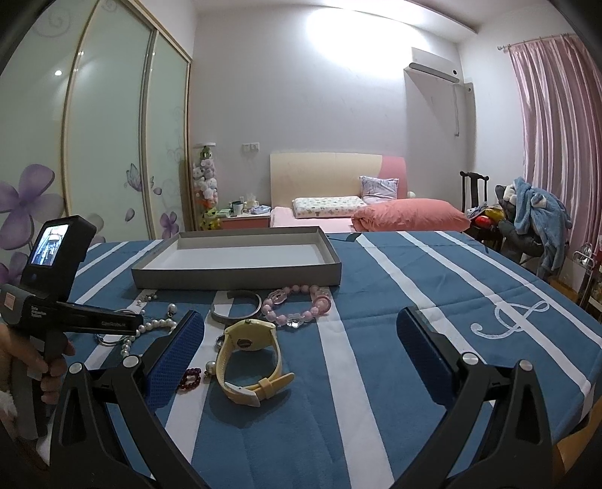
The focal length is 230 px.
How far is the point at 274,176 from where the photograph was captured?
2.24 m

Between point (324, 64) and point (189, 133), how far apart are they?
1625 mm

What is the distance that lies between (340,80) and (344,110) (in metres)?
0.37

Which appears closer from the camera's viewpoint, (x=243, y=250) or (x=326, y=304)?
(x=326, y=304)

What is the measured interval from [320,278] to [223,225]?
1.92m

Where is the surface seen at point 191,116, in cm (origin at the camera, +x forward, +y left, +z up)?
(200.9, 117.2, 136.8)

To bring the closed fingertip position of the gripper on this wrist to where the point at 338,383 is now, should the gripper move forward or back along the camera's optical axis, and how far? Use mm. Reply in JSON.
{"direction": "forward", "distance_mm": 38}

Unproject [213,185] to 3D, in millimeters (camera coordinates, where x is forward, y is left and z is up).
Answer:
(2120, 855, 578)

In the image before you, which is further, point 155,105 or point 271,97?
point 271,97

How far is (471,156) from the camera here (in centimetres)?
232.3

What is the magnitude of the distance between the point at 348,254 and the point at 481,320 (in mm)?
275

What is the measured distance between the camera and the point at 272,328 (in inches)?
7.54

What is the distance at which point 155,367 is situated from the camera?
0.198 ft

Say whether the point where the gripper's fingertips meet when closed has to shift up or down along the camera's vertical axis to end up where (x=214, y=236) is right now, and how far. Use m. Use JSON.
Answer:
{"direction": "up", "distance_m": 0.054}

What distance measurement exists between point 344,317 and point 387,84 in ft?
9.12

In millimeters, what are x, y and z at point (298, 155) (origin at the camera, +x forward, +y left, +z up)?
(2207, 26, 884)

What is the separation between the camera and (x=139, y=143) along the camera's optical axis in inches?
49.34

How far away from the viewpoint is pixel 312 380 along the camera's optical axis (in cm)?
17.2

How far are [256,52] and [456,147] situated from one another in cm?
266.5

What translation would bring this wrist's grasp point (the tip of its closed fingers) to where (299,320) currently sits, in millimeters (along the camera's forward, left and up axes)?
(117, 3, -47)

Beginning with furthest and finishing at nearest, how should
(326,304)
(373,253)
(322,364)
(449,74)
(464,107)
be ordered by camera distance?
1. (464,107)
2. (449,74)
3. (373,253)
4. (326,304)
5. (322,364)

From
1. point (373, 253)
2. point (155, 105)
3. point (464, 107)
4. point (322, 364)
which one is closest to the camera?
point (322, 364)

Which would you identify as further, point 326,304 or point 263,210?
point 263,210

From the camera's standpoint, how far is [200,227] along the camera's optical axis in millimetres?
2180

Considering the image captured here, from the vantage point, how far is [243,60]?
6.121ft

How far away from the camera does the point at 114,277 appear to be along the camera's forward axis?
33.3 cm

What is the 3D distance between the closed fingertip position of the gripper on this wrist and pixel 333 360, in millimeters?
99
